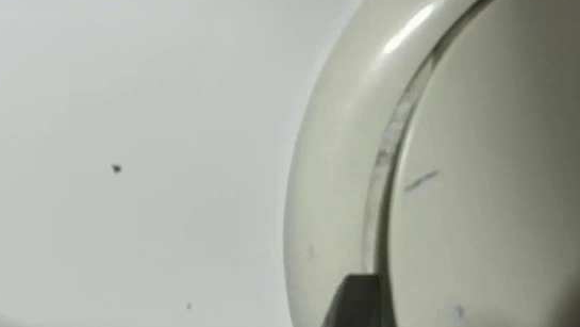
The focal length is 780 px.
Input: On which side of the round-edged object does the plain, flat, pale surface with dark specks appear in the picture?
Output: The plain, flat surface appears to the left of the round-edged object.
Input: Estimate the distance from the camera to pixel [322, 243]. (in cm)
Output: 15.6
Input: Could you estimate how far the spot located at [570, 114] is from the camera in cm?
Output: 16.7
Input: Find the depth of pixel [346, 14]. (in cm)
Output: 15.9
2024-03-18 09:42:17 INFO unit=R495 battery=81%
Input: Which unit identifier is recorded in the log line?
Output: The recorded unit identifier is R495.
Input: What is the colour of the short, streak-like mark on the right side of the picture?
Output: Bluish grey
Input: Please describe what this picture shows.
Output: The picture shows a close view of part of a smooth, pale, greenish-cream object with a curved rim and a few marks, beside a light grey surface with small dark specks, with a dark object at the bottom edge.
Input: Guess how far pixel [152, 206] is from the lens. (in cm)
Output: 15.2
